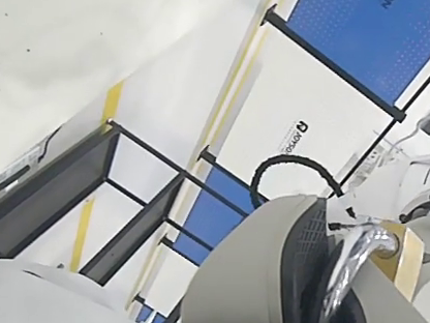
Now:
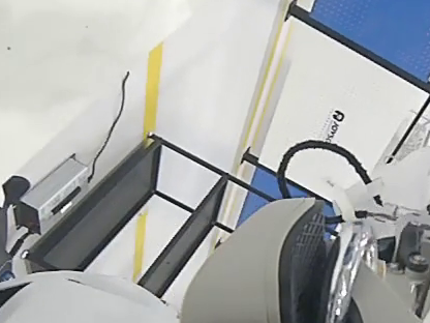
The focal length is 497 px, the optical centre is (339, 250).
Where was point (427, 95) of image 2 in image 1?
[391, 119]
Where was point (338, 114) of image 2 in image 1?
[302, 125]
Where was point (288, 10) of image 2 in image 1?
[265, 16]
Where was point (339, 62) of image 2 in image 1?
[309, 74]
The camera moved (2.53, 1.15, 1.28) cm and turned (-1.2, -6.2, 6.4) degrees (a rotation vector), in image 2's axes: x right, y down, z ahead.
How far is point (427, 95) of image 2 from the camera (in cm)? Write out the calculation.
In image 1: (391, 119)
Lens distortion: small
Corrected for the turn = (391, 119) rotated by (1.2, 6.2, -6.4) degrees = (431, 97)
Shift in x = 431 - 427 = 4 px, too small to triangulate
Depth by eye ≈ 362.5 cm
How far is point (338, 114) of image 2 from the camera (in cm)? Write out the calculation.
In image 1: (302, 125)
Lens distortion: small
Corrected for the turn = (302, 125) rotated by (1.2, 6.2, -6.4) degrees = (341, 116)
Shift in x = 341 - 338 = 3 px, too small to triangulate
Depth by eye ≈ 404.8 cm
